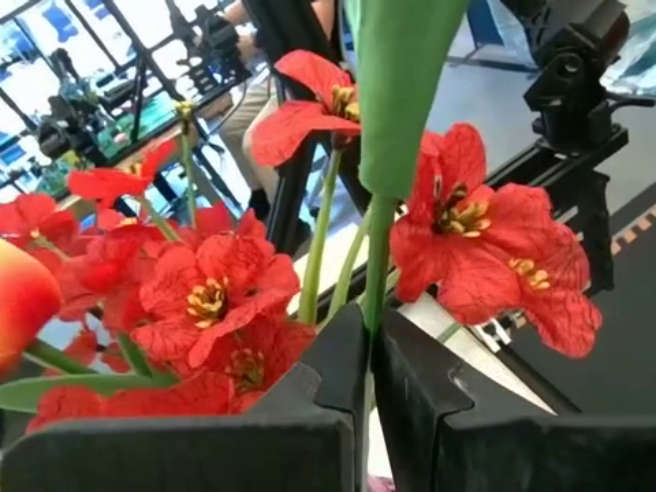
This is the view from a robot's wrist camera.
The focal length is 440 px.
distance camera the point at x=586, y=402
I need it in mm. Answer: 327 mm.
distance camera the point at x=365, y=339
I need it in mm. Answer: 89 mm.
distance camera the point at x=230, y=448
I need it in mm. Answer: 35 mm.
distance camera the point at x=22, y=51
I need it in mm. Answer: 3051 mm.
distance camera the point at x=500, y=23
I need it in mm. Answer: 2492 mm.
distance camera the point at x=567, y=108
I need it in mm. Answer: 457 mm.
